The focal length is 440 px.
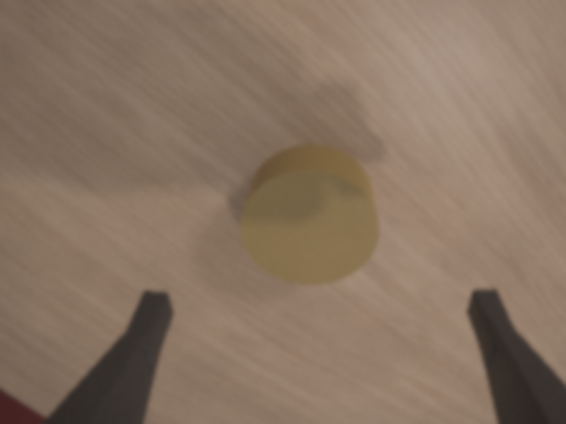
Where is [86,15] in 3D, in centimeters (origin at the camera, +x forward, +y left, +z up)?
(16.0, 8.3, 8.1)

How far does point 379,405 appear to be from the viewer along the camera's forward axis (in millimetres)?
284

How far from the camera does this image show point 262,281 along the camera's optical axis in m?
0.23

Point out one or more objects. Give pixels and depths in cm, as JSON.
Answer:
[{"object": "cylinder", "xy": [311, 215], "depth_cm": 17.4}]

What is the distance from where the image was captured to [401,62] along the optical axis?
161 millimetres

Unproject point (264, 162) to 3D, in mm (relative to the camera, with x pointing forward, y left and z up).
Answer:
(190, 8, 22)

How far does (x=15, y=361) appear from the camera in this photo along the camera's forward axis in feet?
1.00

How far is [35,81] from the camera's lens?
0.581 ft

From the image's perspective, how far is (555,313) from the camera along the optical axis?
0.744 ft

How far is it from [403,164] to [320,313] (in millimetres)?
97

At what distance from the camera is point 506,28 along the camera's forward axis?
0.15 meters

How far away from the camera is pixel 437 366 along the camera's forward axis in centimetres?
25.7
